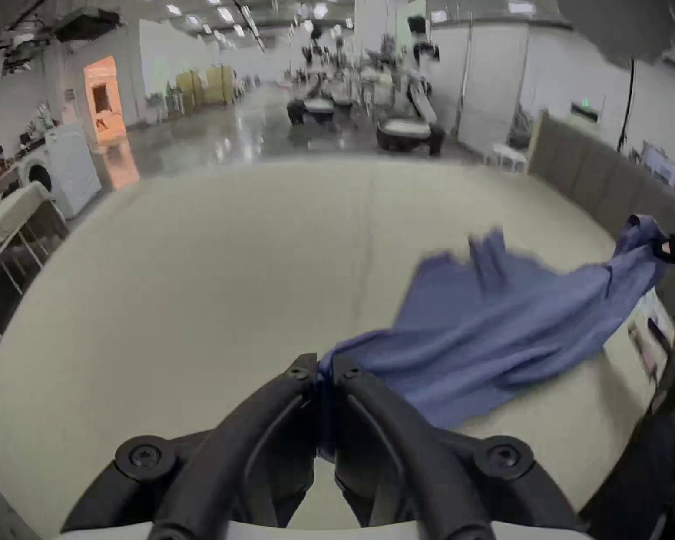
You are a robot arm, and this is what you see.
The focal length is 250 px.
Could you work out the distance between point (189, 381) and point (272, 355) in inches?
Answer: 4.7
From where this photo was taken, how far away is point (339, 145) in inches?
Answer: 100.2
Please tell me the depth of point (189, 381) as seen from the camera. Measure in inches.
Answer: 10.4
What is the depth value of point (148, 115) in inches?
Answer: 159.5
From the camera's point of view, which is nearer: point (430, 237) or point (474, 126)?
Answer: point (430, 237)
Kindly provide the distance between point (339, 145) and point (430, 237). Measure in inches.
Answer: 95.6
Point (272, 355) and point (364, 320): which one is nearer to the camera?
Answer: point (272, 355)
If you stretched a string from point (364, 320) straight to point (148, 115), how long would it be in inches?
Answer: 279.3
